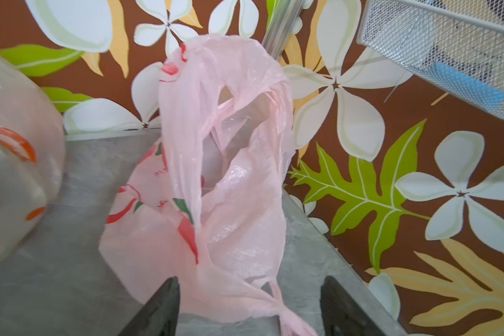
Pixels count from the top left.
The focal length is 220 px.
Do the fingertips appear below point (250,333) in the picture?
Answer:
no
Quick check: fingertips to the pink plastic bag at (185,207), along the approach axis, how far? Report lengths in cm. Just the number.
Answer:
8.8
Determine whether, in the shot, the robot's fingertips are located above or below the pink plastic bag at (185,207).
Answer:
below
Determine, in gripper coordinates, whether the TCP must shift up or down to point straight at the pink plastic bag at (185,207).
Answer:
down
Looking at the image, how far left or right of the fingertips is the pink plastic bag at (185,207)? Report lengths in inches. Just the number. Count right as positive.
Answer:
-2.1
